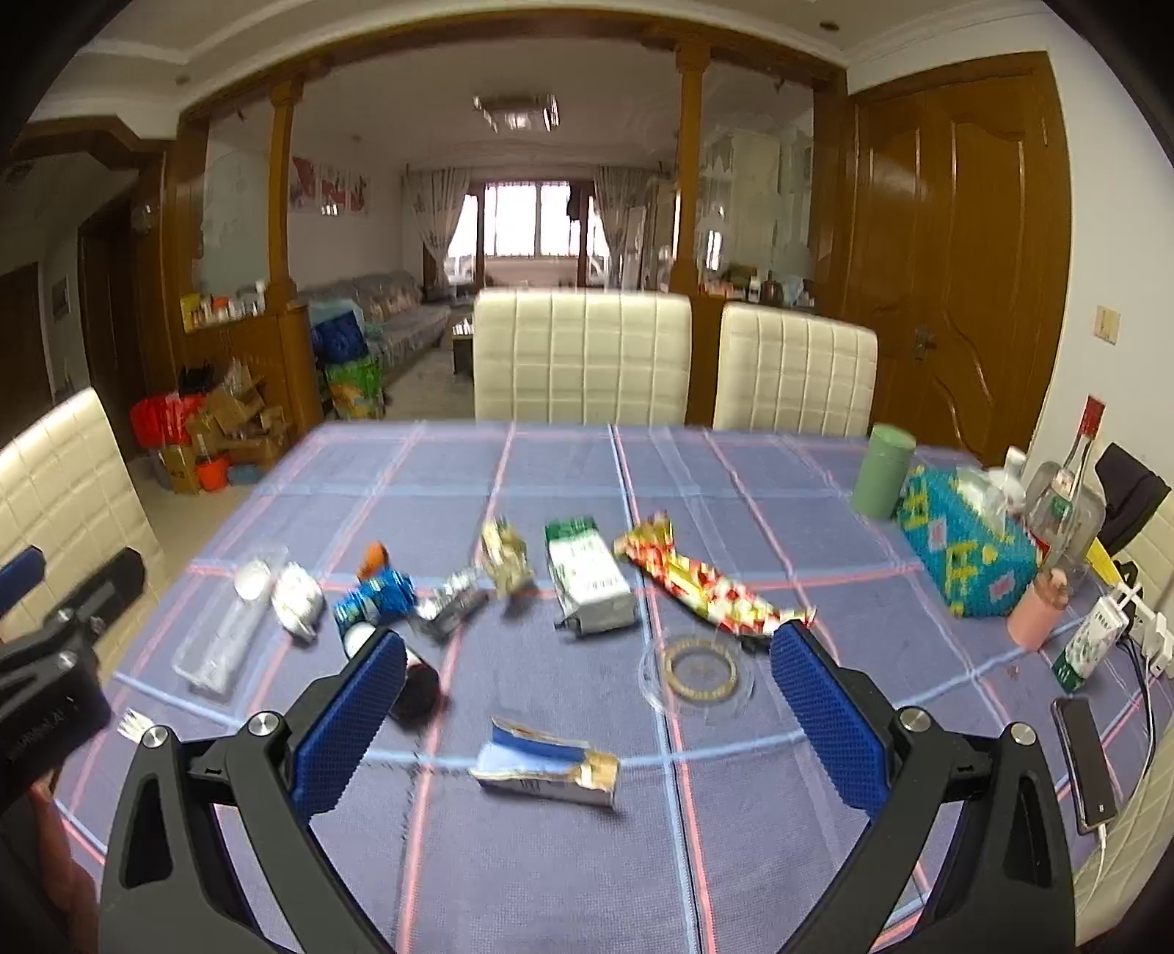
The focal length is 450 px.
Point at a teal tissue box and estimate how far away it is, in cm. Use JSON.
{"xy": [969, 544], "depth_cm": 34.5}
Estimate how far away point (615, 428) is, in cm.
72.0
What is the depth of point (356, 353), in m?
2.581
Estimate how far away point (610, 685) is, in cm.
30.8
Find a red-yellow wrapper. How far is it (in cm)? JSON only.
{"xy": [705, 584], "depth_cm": 39.0}
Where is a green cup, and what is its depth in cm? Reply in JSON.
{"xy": [885, 470], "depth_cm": 48.6}
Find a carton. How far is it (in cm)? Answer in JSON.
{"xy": [591, 577], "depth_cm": 35.0}
